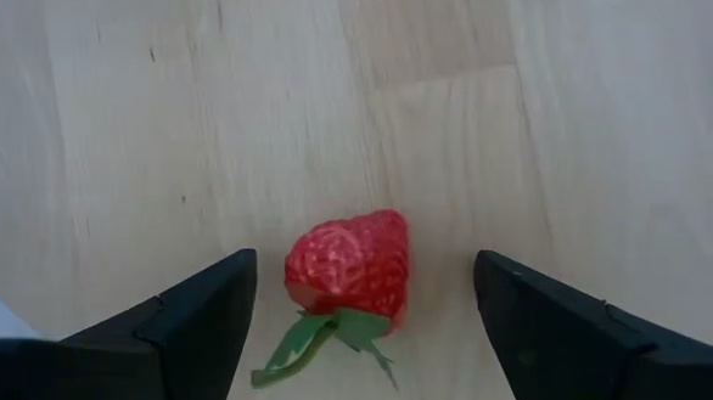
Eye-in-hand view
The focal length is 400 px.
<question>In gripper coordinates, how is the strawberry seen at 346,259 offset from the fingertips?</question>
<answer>Travel 0.2 in to the left, 0.5 in up and 0.6 in back.</answer>
